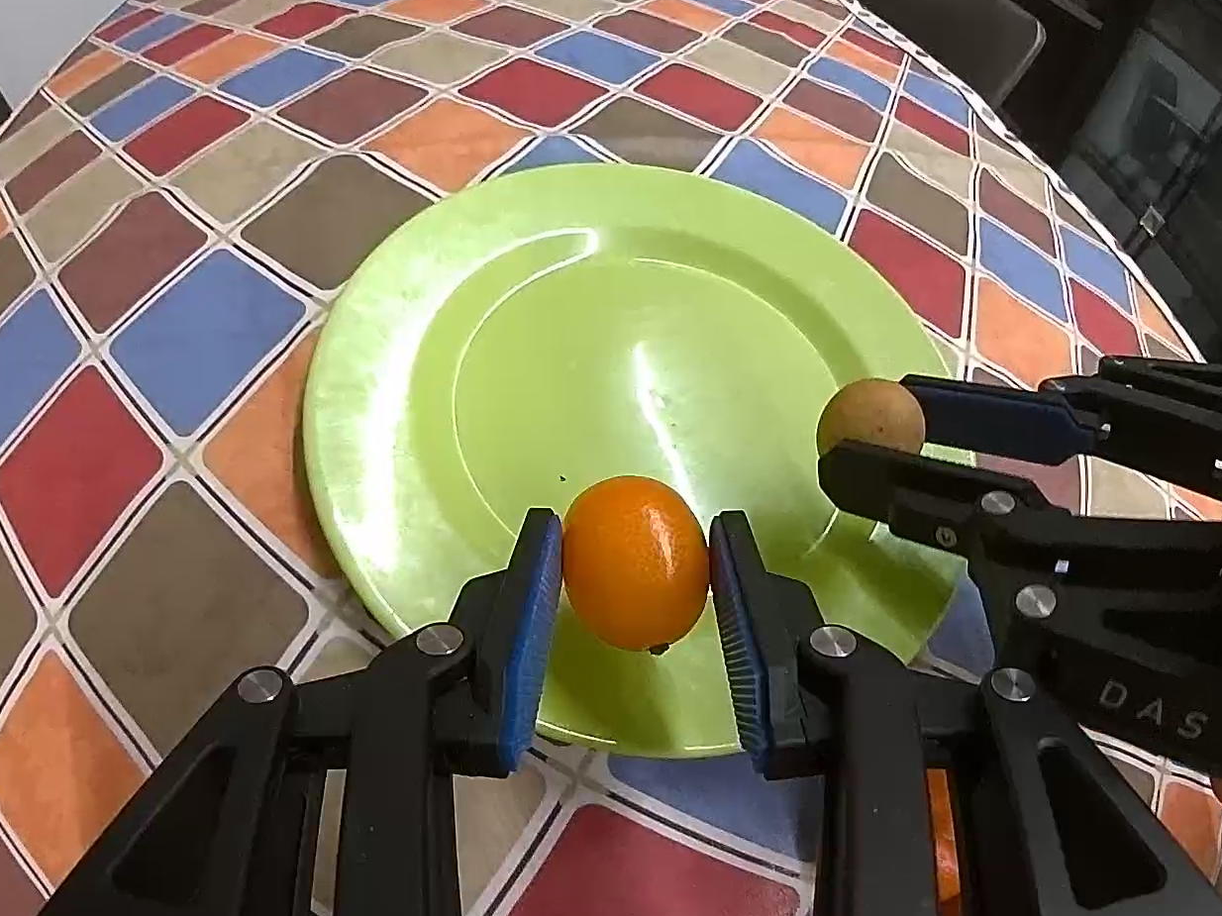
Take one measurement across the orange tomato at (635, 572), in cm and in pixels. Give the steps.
Real size ≈ 3.6 cm
Edge pixels: (635, 476), (635, 650)
Apparent size = 650 - 476 = 174 px
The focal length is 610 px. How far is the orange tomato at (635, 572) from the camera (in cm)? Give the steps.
Depth = focal length * real size / apparent size = 610 * 3.6 / 174 = 12.6 cm
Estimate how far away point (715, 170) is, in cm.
29.9
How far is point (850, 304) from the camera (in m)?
0.230
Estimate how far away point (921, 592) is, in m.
0.157
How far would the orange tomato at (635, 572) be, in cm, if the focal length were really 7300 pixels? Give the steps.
Depth = focal length * real size / apparent size = 7300 * 3.6 / 174 = 151.0 cm
